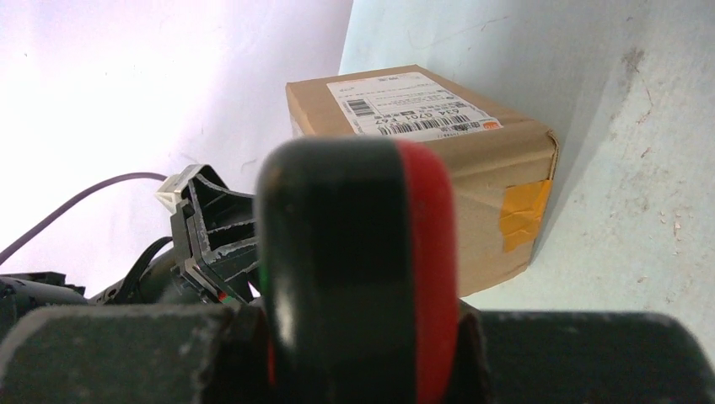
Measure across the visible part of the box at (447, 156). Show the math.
True span ≈ 16.1 cm
Edges: (361, 72), (534, 240)
Span in pixels = sqrt((534 - 361)^2 + (240 - 72)^2) = 241 px
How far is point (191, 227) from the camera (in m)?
0.23
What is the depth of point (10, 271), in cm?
57.7
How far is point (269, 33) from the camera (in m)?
0.63
